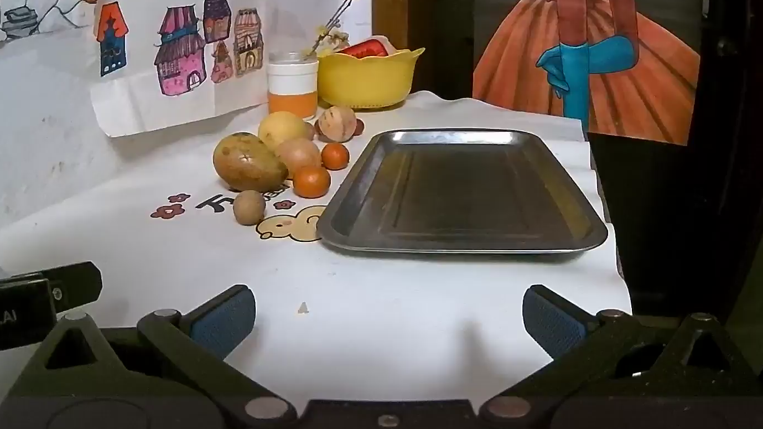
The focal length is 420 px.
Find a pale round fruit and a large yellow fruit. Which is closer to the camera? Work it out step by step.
Pale round fruit: at (250, 205), depth ≈ 30.5 cm
Large yellow fruit: at (278, 128), depth ≈ 43.3 cm
Depths: 30.5 < 43.3
Closer to the camera: pale round fruit
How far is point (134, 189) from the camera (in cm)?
37.3
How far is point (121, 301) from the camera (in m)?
0.210
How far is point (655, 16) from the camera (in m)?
0.792
